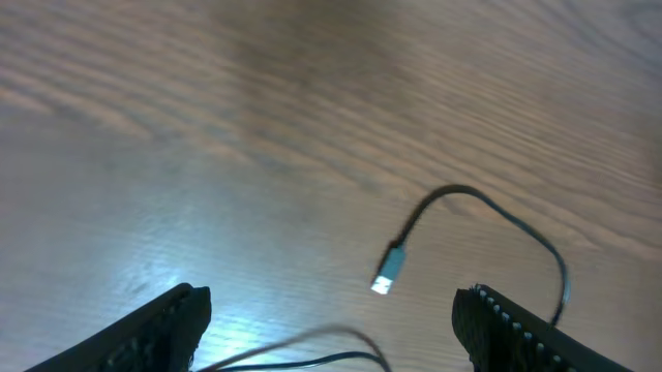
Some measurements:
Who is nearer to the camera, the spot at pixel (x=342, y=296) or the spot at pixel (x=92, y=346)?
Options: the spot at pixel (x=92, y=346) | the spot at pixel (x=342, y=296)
the spot at pixel (x=92, y=346)
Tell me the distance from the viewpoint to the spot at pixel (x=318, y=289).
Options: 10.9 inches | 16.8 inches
10.9 inches
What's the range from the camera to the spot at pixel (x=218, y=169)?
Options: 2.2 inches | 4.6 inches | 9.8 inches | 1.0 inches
9.8 inches
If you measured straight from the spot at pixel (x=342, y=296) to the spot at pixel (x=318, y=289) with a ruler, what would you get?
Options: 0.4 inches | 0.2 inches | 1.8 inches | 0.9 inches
0.9 inches
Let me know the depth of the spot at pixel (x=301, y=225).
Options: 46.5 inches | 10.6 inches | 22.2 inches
10.6 inches
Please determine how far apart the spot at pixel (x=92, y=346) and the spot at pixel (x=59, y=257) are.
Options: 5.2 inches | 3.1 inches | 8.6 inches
8.6 inches
